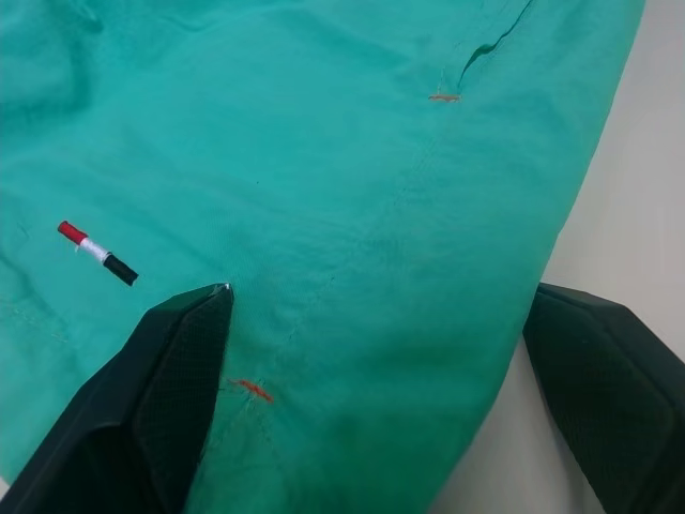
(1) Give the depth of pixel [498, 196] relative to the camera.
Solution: Somewhere near 10.3 cm.
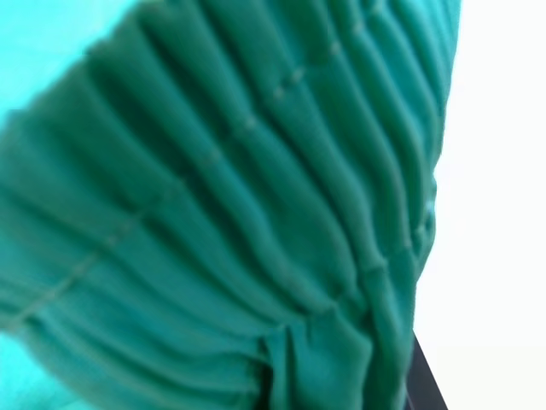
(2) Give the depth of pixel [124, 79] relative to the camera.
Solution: Somewhere near 7.1 cm.
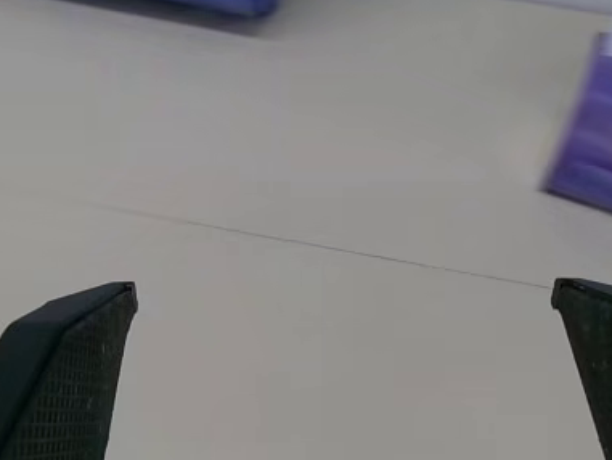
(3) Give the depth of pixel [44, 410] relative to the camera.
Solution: Somewhere near 6.6 cm.
